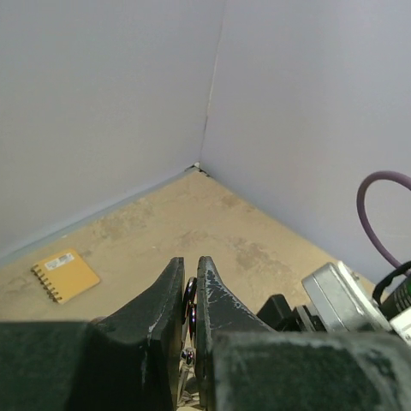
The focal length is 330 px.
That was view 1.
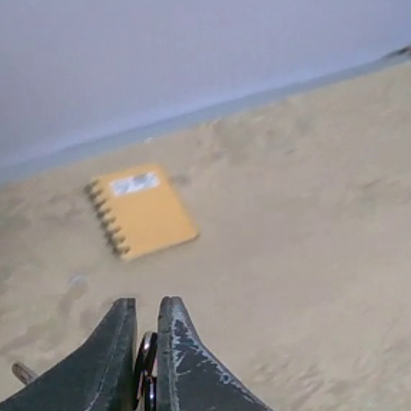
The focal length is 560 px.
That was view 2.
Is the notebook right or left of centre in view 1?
left

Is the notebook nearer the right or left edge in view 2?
left

